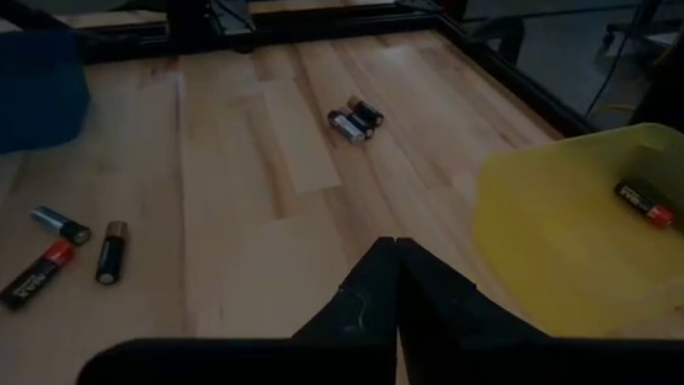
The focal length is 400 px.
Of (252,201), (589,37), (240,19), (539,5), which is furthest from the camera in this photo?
(539,5)

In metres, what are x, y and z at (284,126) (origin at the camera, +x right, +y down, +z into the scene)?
(-0.060, -0.070, 0.420)

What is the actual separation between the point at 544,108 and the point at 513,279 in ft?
0.84

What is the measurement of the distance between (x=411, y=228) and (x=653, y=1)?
3.22m

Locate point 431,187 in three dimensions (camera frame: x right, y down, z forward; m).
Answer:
(0.080, -0.004, 0.354)

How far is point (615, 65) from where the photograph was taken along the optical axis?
7.743 feet

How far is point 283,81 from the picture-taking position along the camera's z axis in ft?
1.61

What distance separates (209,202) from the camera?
0.34 metres

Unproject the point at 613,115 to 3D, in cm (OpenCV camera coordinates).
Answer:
(133.6, -38.1, 189.9)

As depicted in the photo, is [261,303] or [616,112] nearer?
[261,303]

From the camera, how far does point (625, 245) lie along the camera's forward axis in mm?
306

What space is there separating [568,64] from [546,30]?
1.795ft

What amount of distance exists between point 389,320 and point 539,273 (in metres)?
0.22

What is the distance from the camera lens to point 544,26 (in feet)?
9.34

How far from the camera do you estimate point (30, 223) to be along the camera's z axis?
318mm

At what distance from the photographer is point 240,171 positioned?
14.41 inches

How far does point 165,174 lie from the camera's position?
363mm

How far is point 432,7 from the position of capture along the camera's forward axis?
64.0 centimetres

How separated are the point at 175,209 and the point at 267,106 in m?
0.17

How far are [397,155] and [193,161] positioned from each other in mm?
194

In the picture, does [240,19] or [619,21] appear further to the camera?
[619,21]

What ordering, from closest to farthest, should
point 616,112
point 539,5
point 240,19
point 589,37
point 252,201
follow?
1. point 252,201
2. point 240,19
3. point 616,112
4. point 589,37
5. point 539,5

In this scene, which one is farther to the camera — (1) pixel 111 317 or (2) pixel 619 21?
(2) pixel 619 21
